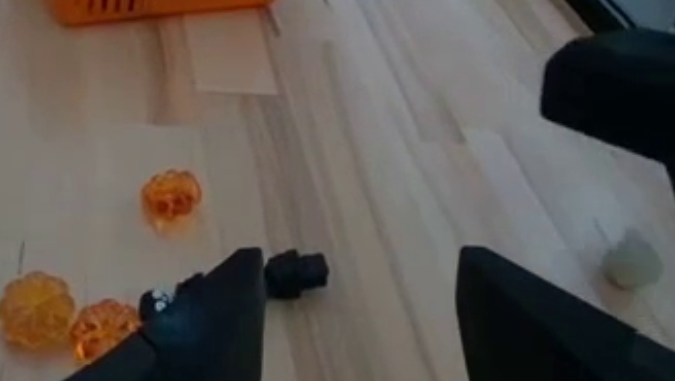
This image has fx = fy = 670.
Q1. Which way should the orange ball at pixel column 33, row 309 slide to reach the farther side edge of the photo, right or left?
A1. right

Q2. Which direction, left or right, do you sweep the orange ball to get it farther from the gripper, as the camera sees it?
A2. left

